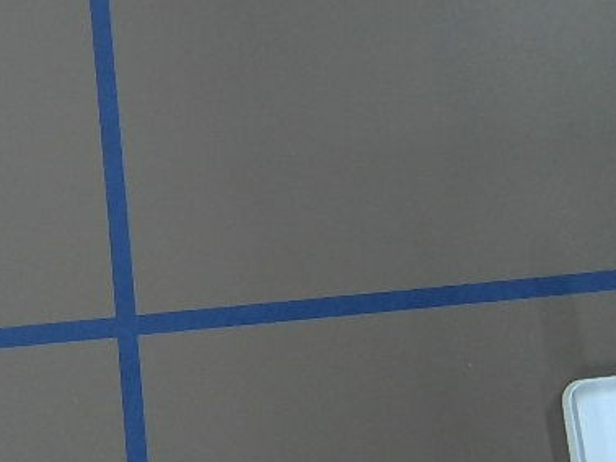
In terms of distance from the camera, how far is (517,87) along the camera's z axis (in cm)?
41.1

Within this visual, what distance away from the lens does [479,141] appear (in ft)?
1.326

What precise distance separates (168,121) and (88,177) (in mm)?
50

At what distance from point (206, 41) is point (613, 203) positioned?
0.740 feet

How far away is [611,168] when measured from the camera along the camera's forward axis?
41.0 cm

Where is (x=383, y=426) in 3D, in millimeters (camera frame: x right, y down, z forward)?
(37, 96, 377)

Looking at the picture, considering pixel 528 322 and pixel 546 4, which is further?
pixel 546 4

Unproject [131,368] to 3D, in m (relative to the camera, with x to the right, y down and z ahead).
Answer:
(-0.087, 0.068, 0.366)

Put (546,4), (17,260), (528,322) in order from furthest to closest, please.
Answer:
(546,4), (528,322), (17,260)

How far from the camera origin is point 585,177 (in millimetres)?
408

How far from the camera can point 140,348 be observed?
1.208 ft

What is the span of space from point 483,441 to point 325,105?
18.5 cm

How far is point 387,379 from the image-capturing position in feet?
1.250

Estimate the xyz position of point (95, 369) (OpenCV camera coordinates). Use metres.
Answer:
(-0.104, 0.068, 0.364)

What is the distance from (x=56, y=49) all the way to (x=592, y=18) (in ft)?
0.929

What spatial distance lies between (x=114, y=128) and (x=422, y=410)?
210 millimetres

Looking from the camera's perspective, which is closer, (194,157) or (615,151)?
(194,157)

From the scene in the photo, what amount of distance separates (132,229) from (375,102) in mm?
142

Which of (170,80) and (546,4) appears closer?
(170,80)

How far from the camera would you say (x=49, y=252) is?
1.211ft

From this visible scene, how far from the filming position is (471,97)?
0.407m

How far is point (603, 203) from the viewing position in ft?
1.336

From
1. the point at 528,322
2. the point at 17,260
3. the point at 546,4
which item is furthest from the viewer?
the point at 546,4
